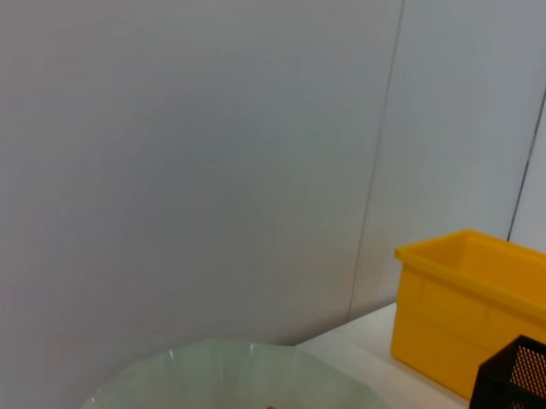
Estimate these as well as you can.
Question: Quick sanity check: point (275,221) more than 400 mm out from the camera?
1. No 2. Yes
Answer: 2.

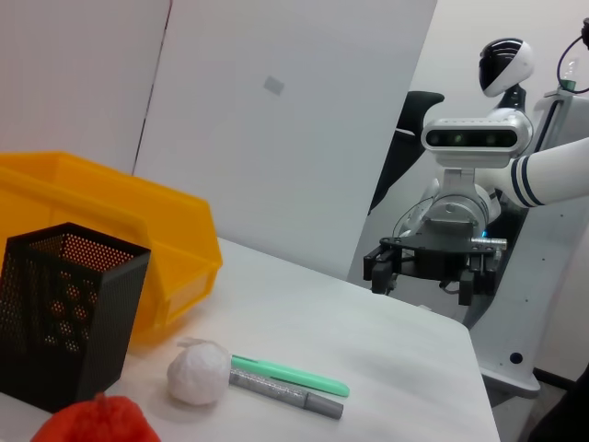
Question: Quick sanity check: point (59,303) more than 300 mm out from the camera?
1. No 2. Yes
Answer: 2.

